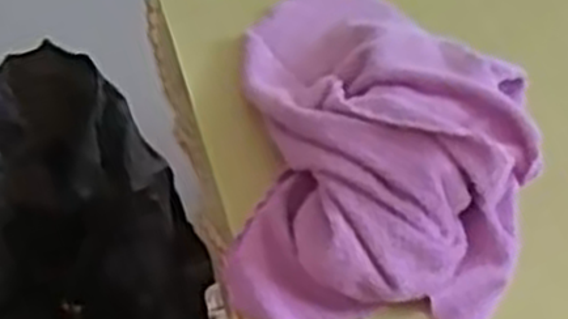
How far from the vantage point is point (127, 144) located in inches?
38.03

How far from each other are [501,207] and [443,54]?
4.48 inches

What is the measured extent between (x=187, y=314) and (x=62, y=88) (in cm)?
30.8

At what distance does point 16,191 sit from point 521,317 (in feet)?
2.005

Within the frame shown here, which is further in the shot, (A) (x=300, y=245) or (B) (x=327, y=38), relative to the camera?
(B) (x=327, y=38)

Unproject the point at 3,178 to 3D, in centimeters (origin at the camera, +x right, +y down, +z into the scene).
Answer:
(-27.4, 1.9, 99.2)

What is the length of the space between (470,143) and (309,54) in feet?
0.509

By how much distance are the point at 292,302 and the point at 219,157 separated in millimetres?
157

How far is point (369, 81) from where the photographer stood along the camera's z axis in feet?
1.893

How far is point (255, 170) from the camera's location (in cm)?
63.5

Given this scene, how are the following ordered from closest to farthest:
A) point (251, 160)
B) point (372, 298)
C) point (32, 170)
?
1. point (372, 298)
2. point (251, 160)
3. point (32, 170)

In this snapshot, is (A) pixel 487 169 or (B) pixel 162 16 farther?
(B) pixel 162 16

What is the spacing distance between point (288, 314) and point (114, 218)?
406 mm

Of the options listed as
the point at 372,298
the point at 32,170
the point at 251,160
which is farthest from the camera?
the point at 32,170

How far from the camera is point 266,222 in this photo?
533 mm

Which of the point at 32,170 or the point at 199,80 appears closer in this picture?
the point at 199,80

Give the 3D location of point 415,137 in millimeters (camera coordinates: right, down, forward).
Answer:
(68, -11, 528)

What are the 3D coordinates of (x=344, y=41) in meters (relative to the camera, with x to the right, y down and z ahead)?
(0.038, -0.074, 0.633)

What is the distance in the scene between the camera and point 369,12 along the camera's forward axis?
26.16 inches

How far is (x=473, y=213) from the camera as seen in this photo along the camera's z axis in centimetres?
52.9

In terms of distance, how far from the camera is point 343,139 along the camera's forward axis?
0.536m

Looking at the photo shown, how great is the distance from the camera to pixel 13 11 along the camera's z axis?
1.522m

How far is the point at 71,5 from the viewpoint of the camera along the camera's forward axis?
1535mm
